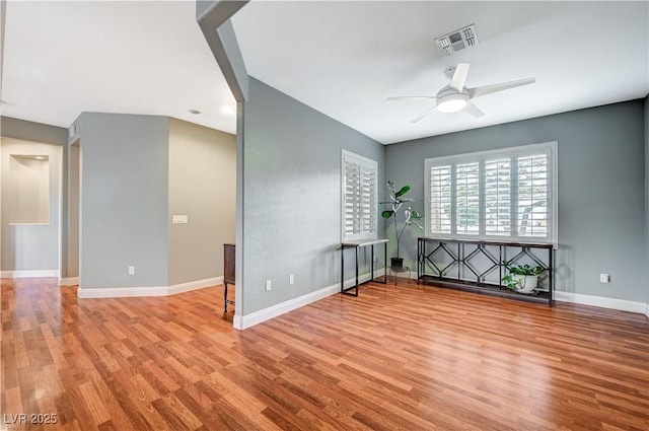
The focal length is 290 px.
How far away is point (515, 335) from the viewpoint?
3014 millimetres

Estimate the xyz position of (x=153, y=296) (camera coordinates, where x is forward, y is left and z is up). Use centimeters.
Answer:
(434, 254, -120)

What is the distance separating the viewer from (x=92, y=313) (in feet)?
11.8

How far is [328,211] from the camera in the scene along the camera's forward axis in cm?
439

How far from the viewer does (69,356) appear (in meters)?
2.54

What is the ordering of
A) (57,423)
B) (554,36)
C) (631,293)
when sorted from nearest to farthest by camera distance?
(57,423)
(554,36)
(631,293)

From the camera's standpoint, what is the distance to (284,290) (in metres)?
3.65

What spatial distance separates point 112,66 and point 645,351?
5770 mm

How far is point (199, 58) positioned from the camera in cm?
283

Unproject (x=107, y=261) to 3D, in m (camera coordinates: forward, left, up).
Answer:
(4.32, 3.20, -0.68)

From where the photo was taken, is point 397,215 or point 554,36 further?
point 397,215

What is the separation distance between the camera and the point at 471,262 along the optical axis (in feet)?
16.2

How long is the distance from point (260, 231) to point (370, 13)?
2.31 meters

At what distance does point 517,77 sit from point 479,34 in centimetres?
100

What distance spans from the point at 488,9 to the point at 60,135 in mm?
6398

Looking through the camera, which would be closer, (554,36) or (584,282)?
(554,36)

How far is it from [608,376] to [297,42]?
12.1 ft

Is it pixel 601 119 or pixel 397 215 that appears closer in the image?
pixel 601 119

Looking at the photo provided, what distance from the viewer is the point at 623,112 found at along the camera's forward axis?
3777 millimetres

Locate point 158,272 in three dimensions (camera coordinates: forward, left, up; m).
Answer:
(4.43, 2.52, -0.86)

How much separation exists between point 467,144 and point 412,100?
1816 mm

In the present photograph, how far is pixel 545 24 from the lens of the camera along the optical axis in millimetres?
2328

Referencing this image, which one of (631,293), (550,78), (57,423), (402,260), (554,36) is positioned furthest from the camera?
(402,260)
